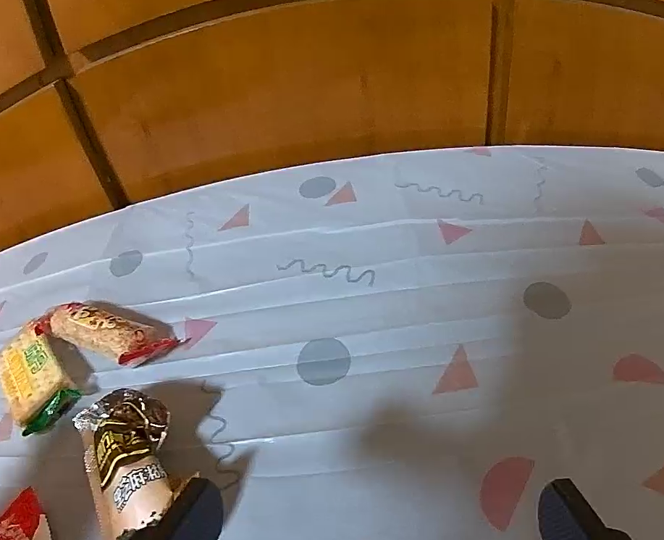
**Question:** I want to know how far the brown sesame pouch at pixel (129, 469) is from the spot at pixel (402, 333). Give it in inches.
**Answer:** 6.5

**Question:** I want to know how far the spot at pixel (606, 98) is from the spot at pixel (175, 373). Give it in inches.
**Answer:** 17.8

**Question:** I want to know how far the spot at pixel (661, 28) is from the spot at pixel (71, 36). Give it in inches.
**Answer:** 21.3

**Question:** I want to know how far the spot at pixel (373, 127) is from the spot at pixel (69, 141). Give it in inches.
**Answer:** 11.8

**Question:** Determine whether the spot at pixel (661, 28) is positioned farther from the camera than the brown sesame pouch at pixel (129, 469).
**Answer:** Yes

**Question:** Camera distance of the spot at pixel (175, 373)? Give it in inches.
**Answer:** 10.0

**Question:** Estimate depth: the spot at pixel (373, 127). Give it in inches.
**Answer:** 15.9

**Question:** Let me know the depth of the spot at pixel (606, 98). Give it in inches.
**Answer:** 14.4

